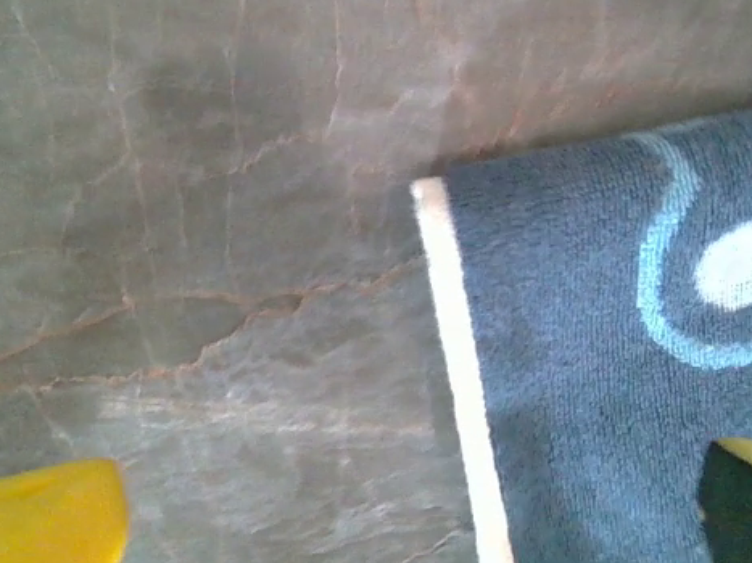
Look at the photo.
Please report the left/right offset of the blue-grey towel at (669, 290) from the gripper.
Right by 0.059 meters

What forward advance puts the fingertips level with the blue-grey towel at (669, 290)?
About 0.056 meters

